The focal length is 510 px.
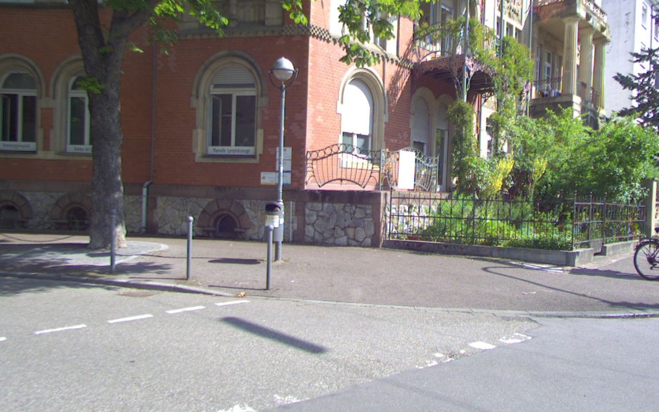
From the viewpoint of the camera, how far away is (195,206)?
13558 mm

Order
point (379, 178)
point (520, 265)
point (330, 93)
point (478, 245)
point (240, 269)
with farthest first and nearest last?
point (330, 93)
point (379, 178)
point (478, 245)
point (520, 265)
point (240, 269)

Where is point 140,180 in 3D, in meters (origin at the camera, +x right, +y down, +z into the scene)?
(-5.18, -0.67, 14.20)

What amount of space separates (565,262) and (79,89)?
34.2 feet

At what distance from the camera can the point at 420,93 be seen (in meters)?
16.6

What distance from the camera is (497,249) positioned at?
11.2 meters

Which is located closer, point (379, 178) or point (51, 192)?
point (379, 178)

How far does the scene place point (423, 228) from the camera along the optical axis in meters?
12.8

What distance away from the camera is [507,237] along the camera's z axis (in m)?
11.3

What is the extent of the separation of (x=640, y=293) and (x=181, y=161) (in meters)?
10.9

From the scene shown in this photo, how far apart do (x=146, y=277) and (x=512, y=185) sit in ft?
45.7

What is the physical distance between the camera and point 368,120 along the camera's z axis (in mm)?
14852

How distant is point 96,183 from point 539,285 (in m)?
8.75

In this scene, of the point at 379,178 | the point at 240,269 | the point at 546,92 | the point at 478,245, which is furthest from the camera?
the point at 546,92

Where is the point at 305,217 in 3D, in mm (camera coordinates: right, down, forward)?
(-580, 267, 12804)

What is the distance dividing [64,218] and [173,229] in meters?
3.36

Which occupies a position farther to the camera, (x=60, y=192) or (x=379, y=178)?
(x=60, y=192)

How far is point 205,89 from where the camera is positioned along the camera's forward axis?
44.9 ft

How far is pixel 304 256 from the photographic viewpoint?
411 inches

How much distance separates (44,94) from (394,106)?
394 inches

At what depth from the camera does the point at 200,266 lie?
29.8 ft

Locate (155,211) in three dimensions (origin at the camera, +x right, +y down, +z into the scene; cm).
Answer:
(-467, 15, 1389)

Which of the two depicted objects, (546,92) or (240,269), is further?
(546,92)
